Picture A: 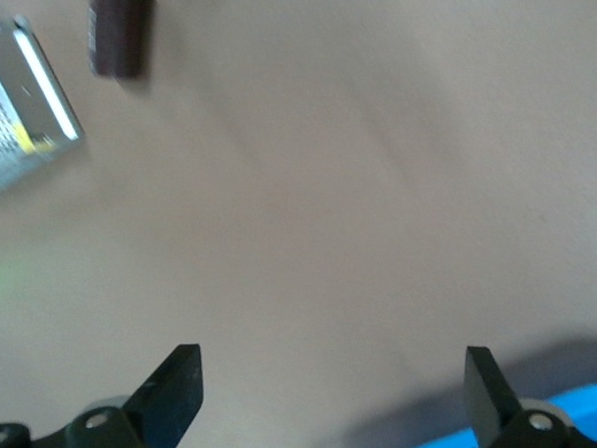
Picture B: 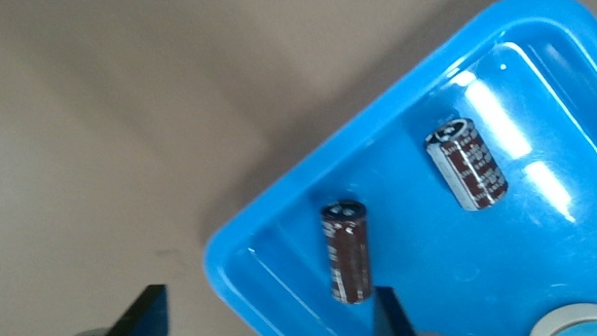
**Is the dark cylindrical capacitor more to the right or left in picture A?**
Left.

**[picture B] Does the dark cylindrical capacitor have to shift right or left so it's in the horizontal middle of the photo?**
Left.

